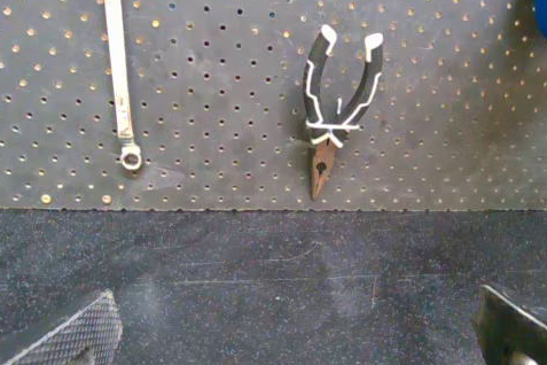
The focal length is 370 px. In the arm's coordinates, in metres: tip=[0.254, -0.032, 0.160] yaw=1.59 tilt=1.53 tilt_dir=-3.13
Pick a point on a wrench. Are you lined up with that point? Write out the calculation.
Wrench: at (117, 69)
Spot straight below the gripper: below the picture
Error right in the picture ~ -0.150 m
Error up in the picture ~ 0.223 m
Picture right, in the arm's axes = (cos(yaw), sin(yaw)) = (cos(1.59), sin(1.59)) = (-0.019, 1.000)
Picture up, in the arm's axes = (-sin(yaw), cos(yaw)) = (-1.000, -0.019)
Move = error right * picture right + error up * picture up = -0.150 * (-0.019, 1.000) + 0.223 * (-1.000, -0.019) = (-0.220, -0.154) m
New position = tip + move = (0.254, -0.032) + (-0.220, -0.154) = (0.034, -0.186) m
Distance to move = sqrt((-0.220)**2 + (-0.154)**2) = 0.269 m
Lined up (within 0.02 m)? 0.269 >= 0.02, so no
